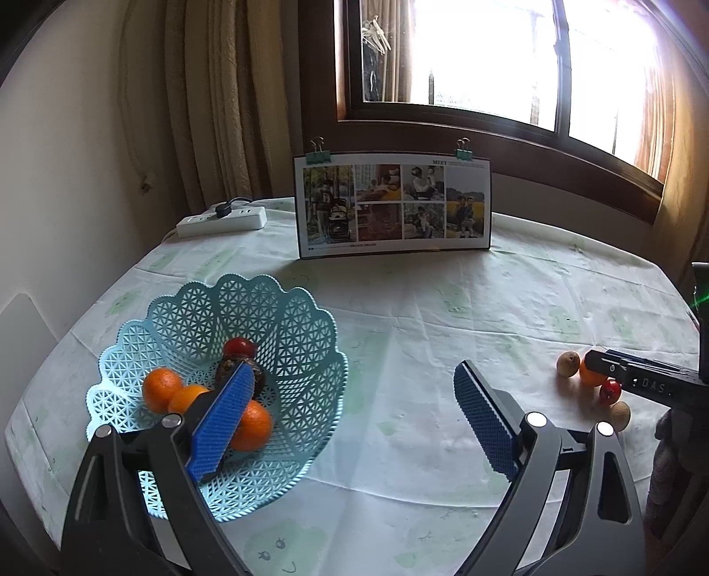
Work out how far the small red fruit at x=237, y=345 is from the camera's viewpoint.
Depth: 21.4 cm.
Which is the closer of the two, the spot at pixel x=329, y=334 or the table at x=443, y=310?
The spot at pixel x=329, y=334, I think.
In the actual world, the power strip at x=223, y=222 is how far from the photo card at x=394, y=206?
That's roughly 31.0 cm.
how far away is the photo card at x=394, y=206 from the camera in this shot
That's 36.0 cm.
how far away is the table at x=443, y=310 from the small red fruit at x=237, y=345
roughly 21.1 cm
